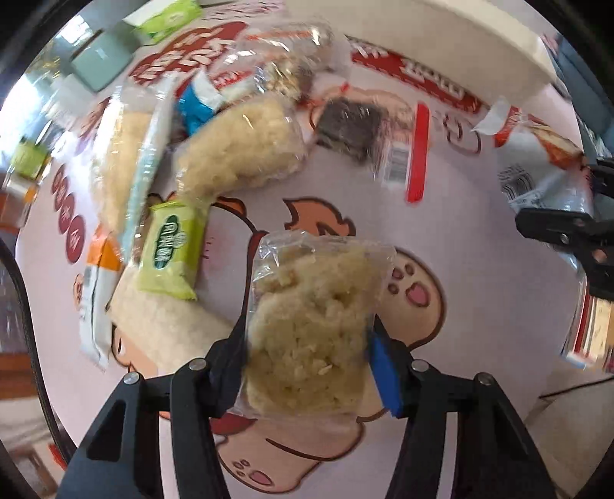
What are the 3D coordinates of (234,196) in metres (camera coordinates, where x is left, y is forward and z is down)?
(0.050, 0.155, -0.044)

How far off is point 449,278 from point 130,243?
0.729 ft

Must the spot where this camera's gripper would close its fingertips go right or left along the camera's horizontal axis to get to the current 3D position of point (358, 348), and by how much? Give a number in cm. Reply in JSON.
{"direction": "right", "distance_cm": 2.4}

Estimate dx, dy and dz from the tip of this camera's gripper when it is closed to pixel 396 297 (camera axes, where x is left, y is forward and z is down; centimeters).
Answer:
(-5.5, 0.2, -1.3)

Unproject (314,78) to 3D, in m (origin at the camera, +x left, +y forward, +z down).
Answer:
(-0.008, 0.169, -0.166)

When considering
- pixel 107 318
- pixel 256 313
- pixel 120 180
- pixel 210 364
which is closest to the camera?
pixel 210 364

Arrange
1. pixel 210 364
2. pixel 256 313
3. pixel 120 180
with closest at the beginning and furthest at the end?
pixel 210 364 → pixel 256 313 → pixel 120 180

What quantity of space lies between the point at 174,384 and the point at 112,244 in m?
0.149

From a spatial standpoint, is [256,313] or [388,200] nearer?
[256,313]

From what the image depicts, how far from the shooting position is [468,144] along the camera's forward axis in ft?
0.474

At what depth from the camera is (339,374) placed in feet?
0.322

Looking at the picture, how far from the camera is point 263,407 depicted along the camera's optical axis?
91 millimetres

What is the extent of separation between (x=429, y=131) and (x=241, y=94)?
0.159 m

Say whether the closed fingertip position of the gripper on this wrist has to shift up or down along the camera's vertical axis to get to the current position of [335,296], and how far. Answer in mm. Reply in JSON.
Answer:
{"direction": "up", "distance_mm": 19}

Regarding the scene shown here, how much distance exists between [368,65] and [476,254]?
0.656 ft

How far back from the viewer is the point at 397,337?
0.129 m

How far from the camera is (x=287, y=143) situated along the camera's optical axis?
0.437ft

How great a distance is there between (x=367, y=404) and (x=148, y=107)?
0.836 feet

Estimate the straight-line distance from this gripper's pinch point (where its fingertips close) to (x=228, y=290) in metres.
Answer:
0.053

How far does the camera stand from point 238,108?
0.132 metres

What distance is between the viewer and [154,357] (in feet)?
0.421

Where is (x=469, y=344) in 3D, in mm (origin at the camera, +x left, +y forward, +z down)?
(-109, 122, 56)

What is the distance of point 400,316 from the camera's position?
0.131 metres

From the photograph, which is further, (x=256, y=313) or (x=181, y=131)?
(x=181, y=131)

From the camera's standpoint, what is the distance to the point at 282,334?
9.9 cm

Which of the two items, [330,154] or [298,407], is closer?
[298,407]

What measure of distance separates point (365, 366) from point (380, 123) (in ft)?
0.515
